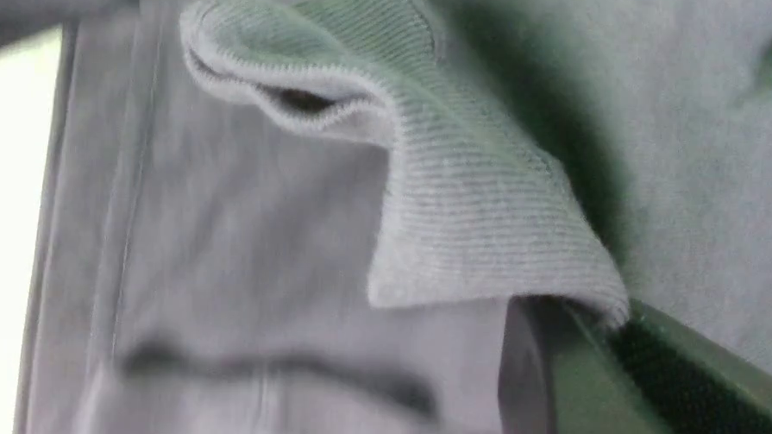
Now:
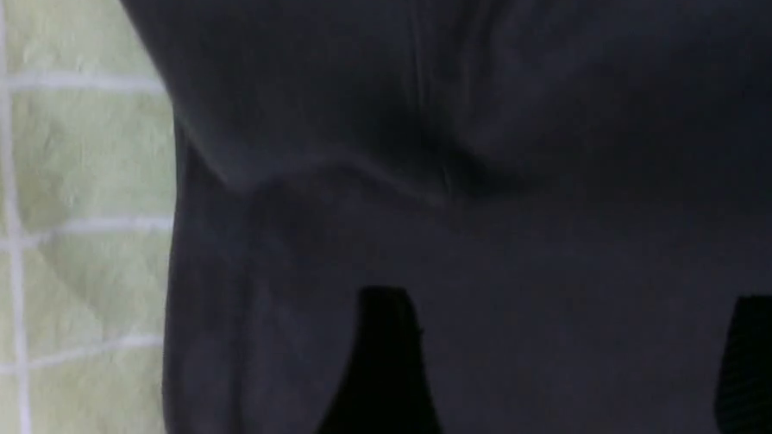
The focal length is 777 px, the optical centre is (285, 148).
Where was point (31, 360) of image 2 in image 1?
out of view
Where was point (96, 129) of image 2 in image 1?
out of view
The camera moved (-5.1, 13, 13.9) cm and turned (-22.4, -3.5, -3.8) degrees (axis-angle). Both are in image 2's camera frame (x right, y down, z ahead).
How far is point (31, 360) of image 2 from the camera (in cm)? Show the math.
Same point in image 1: out of view, so can't triangulate
Depth by eye ≈ 20.8 cm
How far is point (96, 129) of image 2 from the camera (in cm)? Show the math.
Same point in image 1: out of view, so can't triangulate
Depth by eye ≈ 17.7 cm
